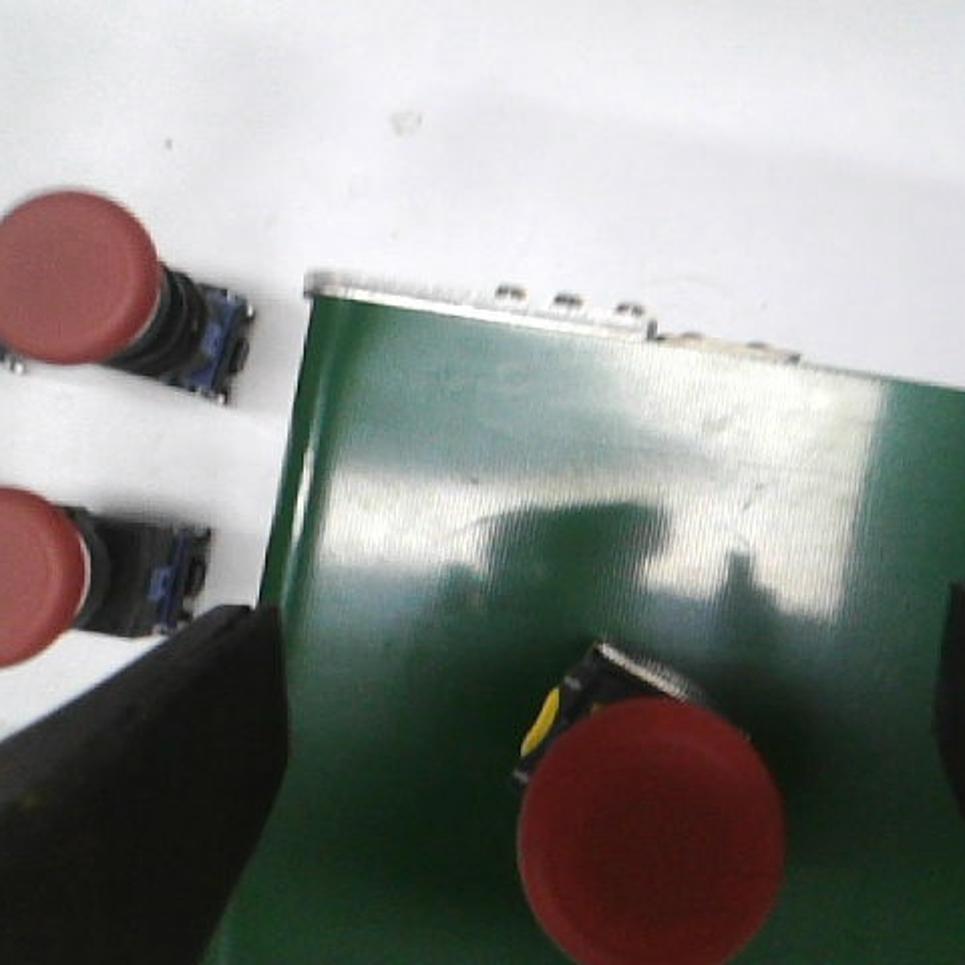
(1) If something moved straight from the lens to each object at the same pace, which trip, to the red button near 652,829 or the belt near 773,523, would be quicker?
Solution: The red button.
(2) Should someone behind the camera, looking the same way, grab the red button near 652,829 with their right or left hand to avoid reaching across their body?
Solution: Right.
